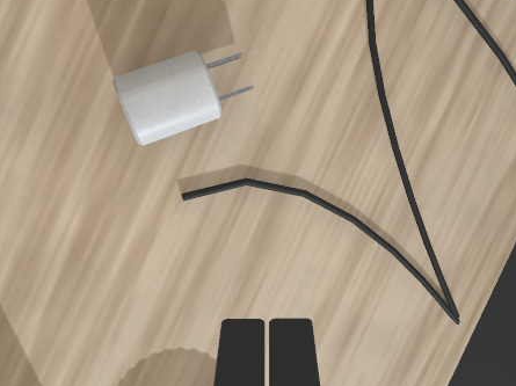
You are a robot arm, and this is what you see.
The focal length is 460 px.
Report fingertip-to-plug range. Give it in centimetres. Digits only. 9.2
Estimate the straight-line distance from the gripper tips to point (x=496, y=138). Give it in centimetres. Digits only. 17.0
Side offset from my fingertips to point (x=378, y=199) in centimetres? 5.2 right
